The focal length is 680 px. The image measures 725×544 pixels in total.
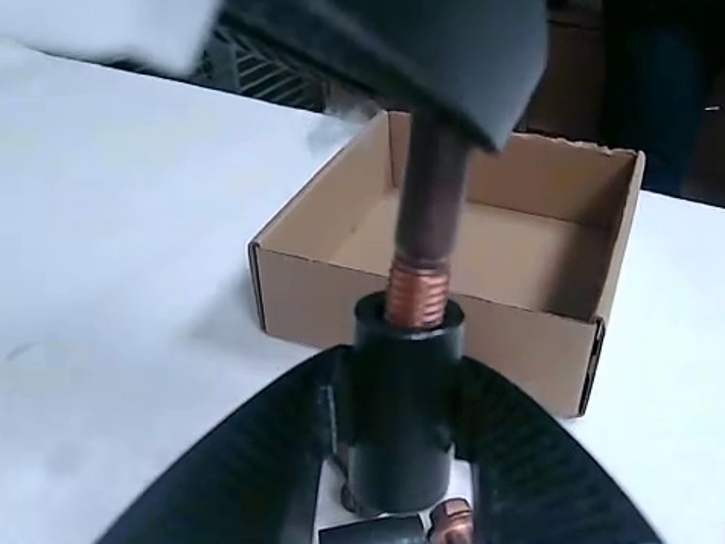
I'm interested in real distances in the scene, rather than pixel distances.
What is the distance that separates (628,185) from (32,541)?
1.041 ft

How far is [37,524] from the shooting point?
0.837 ft

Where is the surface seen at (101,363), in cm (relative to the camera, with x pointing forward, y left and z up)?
(32.3, 11.7, -4.1)

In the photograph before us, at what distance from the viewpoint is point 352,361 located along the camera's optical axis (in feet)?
0.43

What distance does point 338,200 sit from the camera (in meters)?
0.38

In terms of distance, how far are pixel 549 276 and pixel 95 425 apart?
0.23 metres

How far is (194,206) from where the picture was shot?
1.435 feet

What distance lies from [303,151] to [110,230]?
5.79 inches

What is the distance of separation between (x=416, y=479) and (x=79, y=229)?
0.34 m

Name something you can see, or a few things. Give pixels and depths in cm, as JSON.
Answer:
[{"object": "upright black sleeve", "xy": [407, 368], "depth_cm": 12.3}]

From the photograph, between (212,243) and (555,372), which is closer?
(555,372)

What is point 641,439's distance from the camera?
0.27 meters

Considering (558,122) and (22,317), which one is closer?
(22,317)

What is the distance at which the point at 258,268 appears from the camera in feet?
1.04

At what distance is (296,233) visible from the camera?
344 millimetres

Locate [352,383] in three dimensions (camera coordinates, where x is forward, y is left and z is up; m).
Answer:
(0.131, 0.002, -0.021)

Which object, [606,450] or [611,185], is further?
[611,185]

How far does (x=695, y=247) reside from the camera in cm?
38.5
